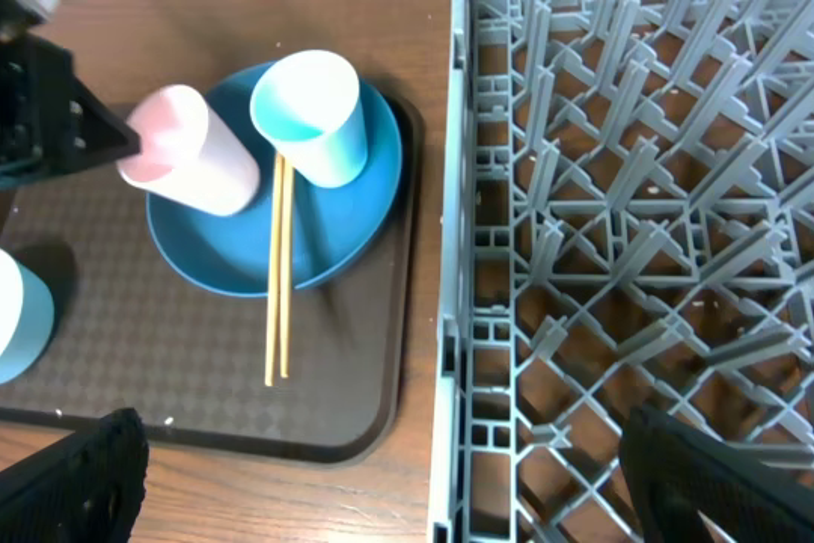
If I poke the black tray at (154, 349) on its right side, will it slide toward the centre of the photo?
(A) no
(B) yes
(A) no

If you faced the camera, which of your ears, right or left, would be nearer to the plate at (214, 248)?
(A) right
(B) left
(A) right

